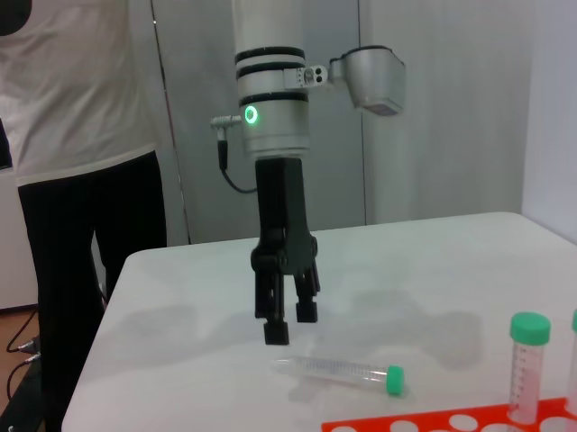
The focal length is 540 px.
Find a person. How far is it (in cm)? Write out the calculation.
Pixel: (81, 181)
Edge pixels: (23, 216), (162, 196)
Size in pixels = √((162 - 23)² + (216 - 196)²) = 140 px
True size ≈ 27.9 cm
Distance from the camera = focal length · true size / size in pixels = 540 · 27.9 / 140 = 107.6 cm
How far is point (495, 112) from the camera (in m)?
1.03
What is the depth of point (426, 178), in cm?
138.1
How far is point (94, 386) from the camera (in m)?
0.49
